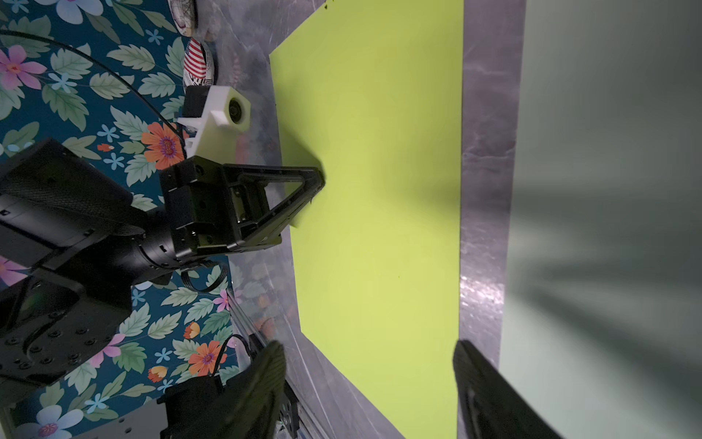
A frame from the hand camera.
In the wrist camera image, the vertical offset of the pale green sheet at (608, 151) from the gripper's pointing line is 7 cm up.
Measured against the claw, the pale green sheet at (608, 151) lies right.
